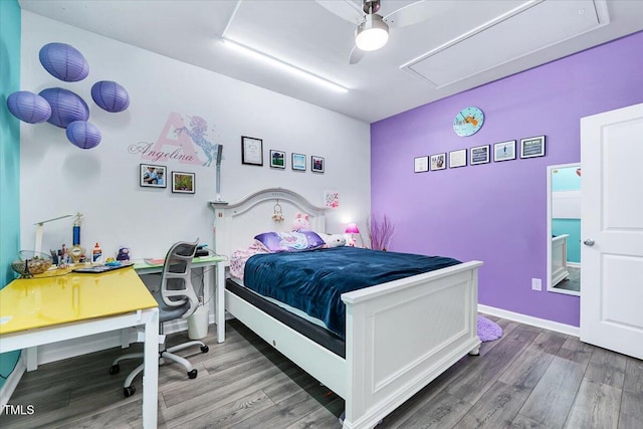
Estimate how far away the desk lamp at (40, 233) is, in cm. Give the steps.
Opposite edges: (71, 214), (36, 252)
Actual size ≈ 39.3 cm
Size in the image = sqrt((71 - 36)^2 + (252 - 214)^2) = 52 px
Focal length ≈ 270 px
Depth = focal length * actual size / size in the image = 270 * 39.3 / 52 = 204.1 cm
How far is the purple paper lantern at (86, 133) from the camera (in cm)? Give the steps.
Opposite edges: (65, 135), (101, 135)
Actual size ≈ 28.7 cm
Size in the image = 101 - 65 = 36 px
Depth = focal length * actual size / size in the image = 270 * 28.7 / 36 = 215.2 cm
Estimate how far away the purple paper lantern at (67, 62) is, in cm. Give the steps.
Opposite edges: (40, 48), (87, 75)
Actual size ≈ 40.1 cm
Size in the image = sqrt((87 - 40)^2 + (75 - 48)^2) = 54 px
Depth = focal length * actual size / size in the image = 270 * 40.1 / 54 = 200.5 cm
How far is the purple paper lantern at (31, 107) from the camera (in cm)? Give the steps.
Opposite edges: (6, 100), (51, 114)
Actual size ≈ 32.6 cm
Size in the image = sqrt((51 - 6)^2 + (114 - 100)^2) = 47 px
Depth = focal length * actual size / size in the image = 270 * 32.6 / 47 = 187.3 cm
